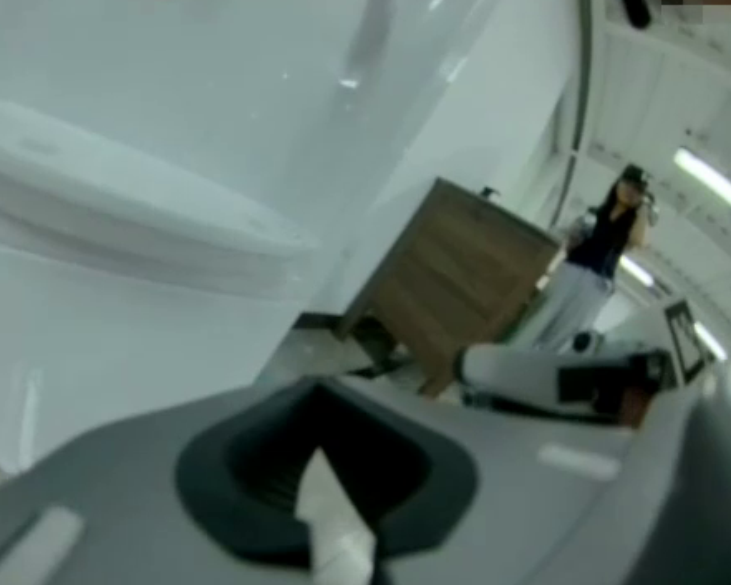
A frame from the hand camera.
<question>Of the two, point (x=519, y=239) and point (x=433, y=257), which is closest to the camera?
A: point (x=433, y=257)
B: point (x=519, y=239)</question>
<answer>B</answer>
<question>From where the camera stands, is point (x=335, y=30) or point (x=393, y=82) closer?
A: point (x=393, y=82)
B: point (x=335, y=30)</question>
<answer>B</answer>
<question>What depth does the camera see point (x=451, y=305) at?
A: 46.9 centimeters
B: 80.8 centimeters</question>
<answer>B</answer>
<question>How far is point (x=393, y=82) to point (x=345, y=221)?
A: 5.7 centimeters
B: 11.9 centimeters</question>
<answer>B</answer>
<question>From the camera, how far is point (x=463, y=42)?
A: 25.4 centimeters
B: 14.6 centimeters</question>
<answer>B</answer>
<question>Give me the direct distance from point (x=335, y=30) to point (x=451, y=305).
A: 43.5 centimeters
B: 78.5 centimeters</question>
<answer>B</answer>
